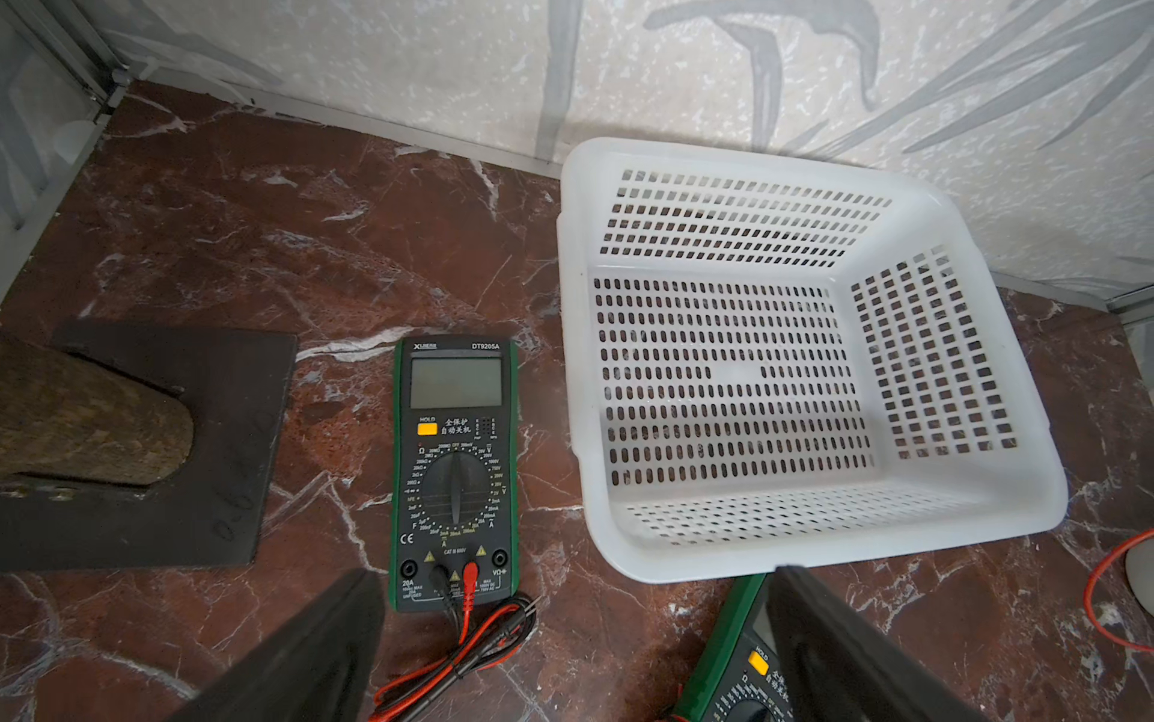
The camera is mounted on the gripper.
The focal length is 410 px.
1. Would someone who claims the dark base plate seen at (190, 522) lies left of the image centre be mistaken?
No
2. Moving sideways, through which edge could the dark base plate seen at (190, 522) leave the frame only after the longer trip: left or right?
Right
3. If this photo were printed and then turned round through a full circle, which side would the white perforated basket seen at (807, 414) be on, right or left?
Right
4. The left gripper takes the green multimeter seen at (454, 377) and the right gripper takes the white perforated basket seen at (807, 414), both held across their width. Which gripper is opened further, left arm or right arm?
Right arm
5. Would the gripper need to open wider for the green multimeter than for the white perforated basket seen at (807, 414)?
No
